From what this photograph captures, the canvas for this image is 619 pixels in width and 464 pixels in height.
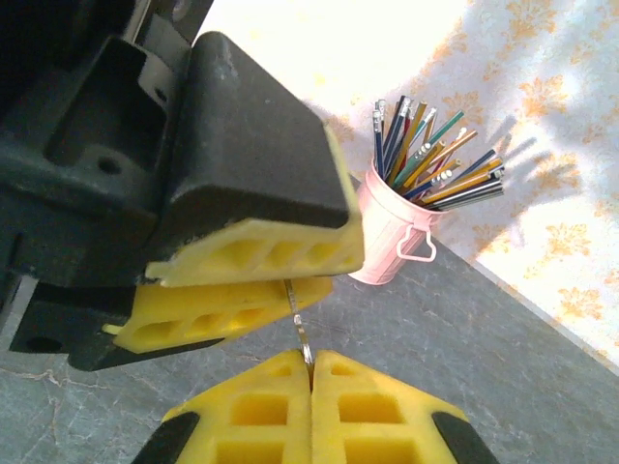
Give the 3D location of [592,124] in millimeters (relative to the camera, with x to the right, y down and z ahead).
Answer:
(330, -124, 443)

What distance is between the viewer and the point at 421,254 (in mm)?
511

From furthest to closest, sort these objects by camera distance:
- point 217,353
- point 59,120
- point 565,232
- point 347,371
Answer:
1. point 565,232
2. point 217,353
3. point 347,371
4. point 59,120

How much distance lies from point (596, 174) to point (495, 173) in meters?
0.222

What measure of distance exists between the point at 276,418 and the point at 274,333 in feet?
0.856

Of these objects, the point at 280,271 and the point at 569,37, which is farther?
the point at 569,37

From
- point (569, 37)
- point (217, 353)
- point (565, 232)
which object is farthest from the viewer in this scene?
point (565, 232)

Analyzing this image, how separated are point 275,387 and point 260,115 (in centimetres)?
5.4

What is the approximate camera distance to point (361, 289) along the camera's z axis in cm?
41.3

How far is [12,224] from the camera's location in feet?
0.151

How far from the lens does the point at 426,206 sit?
0.369 meters

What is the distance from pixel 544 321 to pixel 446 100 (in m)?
0.334

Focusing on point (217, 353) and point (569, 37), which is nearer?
point (217, 353)

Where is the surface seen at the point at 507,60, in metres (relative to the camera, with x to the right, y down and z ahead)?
(0.240, -0.208, 0.463)

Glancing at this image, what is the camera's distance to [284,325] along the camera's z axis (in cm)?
33.7

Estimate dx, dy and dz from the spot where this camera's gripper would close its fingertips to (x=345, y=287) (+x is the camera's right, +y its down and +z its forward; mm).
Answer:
(34, 28, 312)

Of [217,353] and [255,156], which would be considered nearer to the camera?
[255,156]

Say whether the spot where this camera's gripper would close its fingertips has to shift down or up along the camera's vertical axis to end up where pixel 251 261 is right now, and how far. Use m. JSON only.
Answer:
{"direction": "up", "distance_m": 0.029}

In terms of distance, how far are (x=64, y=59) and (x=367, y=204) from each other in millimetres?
338

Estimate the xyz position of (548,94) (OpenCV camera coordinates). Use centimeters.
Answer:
(28.6, -16.3, 45.4)

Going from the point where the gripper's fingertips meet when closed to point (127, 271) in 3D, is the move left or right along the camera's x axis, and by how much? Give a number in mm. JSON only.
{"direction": "left", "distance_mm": 29}

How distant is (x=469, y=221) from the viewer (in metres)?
0.557

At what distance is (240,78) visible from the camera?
8.1 cm

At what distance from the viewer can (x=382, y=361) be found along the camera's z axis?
0.353 m

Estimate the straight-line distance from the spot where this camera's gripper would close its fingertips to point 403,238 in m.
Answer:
0.298

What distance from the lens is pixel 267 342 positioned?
31.8 centimetres

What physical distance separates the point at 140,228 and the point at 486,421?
395 mm
